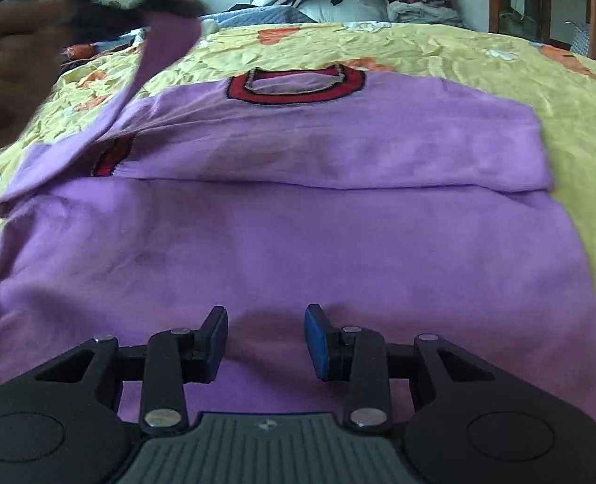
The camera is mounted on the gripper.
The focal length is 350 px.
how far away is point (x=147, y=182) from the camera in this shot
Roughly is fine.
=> 27 cm
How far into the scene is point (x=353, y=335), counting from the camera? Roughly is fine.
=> 10 cm
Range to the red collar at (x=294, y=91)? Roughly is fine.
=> 36 cm
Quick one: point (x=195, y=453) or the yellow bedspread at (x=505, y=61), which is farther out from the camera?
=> The yellow bedspread at (x=505, y=61)
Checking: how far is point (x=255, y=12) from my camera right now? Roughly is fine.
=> 89 cm
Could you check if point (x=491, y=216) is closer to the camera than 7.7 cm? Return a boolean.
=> False
